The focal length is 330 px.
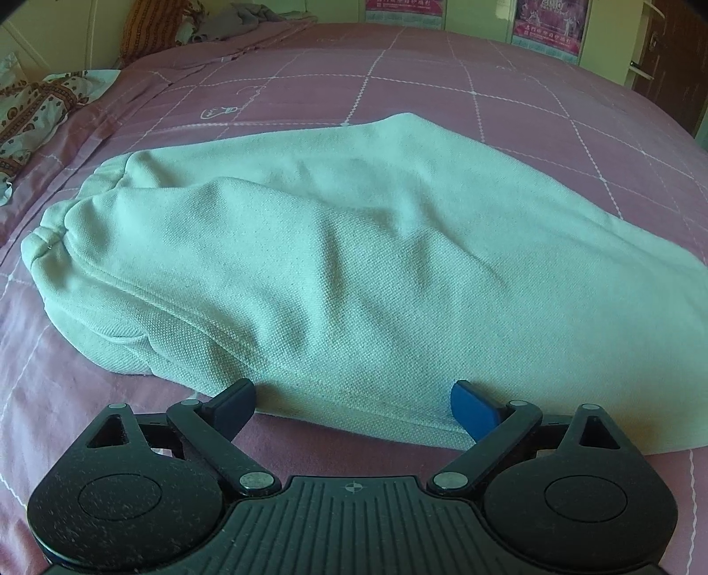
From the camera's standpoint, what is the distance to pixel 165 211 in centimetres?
18.4

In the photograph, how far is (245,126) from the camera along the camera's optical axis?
1.112ft

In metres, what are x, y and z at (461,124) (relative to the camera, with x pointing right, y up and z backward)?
(0.124, 0.210, -0.326)

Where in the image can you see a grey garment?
[239,17]

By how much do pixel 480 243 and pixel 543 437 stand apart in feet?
0.46

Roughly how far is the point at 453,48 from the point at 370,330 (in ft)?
2.80

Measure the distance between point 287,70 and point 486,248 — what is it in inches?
18.30

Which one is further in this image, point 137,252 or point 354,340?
point 137,252

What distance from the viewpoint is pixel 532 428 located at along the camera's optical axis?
3.20 inches

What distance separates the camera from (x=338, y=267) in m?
0.17

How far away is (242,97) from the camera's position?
1.273ft

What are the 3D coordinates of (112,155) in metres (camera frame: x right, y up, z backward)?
(-0.338, 0.212, -0.337)

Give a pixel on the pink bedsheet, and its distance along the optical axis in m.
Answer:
[442,89], 0.379 m

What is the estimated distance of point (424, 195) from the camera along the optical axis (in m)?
0.23

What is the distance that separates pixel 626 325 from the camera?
0.547 ft

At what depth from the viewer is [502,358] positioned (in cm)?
15.7

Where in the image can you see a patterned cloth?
[26, 119]

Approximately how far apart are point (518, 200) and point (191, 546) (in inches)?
10.93

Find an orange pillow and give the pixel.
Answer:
(150,26)

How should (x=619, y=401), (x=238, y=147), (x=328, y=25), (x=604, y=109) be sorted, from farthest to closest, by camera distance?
(x=328, y=25) > (x=604, y=109) > (x=238, y=147) > (x=619, y=401)

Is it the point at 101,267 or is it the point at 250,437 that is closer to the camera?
the point at 250,437
